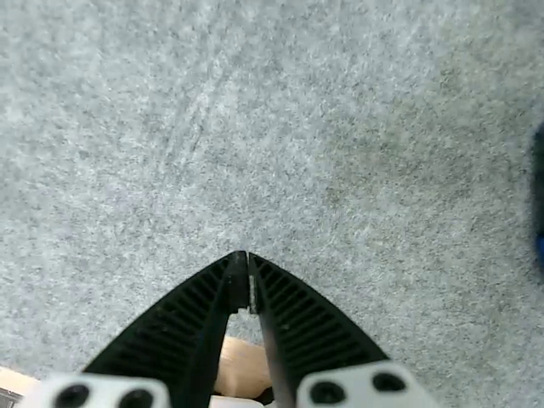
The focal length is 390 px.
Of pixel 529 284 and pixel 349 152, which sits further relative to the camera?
pixel 529 284

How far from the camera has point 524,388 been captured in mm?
243

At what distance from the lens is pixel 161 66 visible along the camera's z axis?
0.528ft

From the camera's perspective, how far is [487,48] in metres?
0.158

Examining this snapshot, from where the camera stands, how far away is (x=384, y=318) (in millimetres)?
217

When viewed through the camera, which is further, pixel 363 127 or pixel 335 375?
pixel 363 127

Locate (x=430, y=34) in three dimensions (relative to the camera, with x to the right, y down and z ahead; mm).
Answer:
(67, -67, 155)

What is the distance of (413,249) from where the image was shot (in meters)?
0.199

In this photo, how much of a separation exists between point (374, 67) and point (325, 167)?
47 millimetres

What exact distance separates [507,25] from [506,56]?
12 mm

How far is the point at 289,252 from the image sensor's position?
0.200 metres

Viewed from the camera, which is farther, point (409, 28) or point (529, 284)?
point (529, 284)

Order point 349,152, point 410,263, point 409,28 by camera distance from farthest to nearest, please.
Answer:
point 410,263
point 349,152
point 409,28

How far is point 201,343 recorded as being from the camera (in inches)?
3.60

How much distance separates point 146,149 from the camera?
17.6 centimetres

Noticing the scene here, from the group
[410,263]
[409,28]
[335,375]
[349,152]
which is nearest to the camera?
[335,375]

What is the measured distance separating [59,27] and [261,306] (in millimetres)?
135

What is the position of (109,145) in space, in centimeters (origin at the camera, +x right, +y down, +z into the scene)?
(-6.9, -2.5, 17.6)

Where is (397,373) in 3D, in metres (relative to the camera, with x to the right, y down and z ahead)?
(0.027, 0.034, 0.077)

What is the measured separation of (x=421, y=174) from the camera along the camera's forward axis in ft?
0.592

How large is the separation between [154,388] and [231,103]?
0.401 ft

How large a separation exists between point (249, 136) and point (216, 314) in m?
0.090

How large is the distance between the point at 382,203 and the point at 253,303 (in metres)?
0.094
